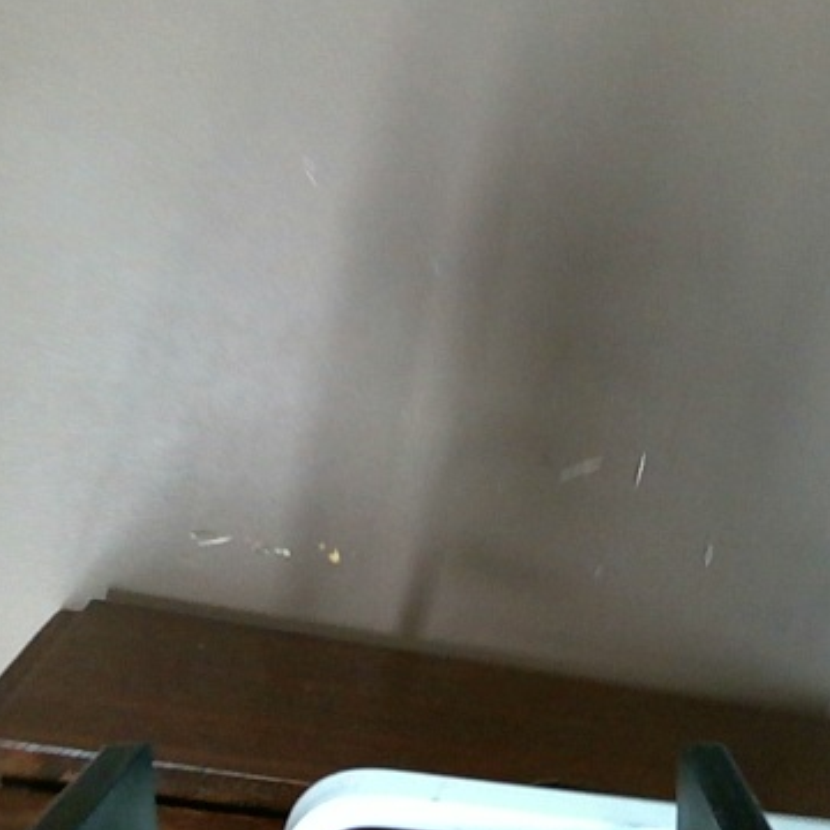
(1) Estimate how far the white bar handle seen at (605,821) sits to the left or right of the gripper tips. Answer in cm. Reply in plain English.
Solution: For the white bar handle seen at (605,821): 4.0 centimetres to the right.
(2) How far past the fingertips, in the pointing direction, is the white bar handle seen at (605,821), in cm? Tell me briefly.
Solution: 3.3 centimetres ahead.
